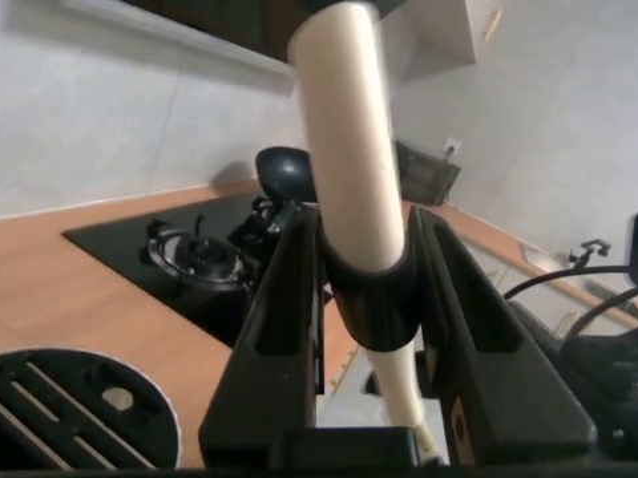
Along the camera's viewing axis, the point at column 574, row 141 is 1.67 meters out.
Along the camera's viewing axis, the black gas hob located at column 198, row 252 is 0.81 meters out.
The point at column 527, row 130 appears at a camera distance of 1.73 meters.
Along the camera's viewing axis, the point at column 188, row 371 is 0.60 meters out.
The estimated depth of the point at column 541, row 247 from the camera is 1.81 meters.
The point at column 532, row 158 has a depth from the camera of 1.75 meters.
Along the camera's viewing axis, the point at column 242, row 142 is 1.21 meters out.
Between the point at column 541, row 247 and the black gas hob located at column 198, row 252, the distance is 1.54 meters.
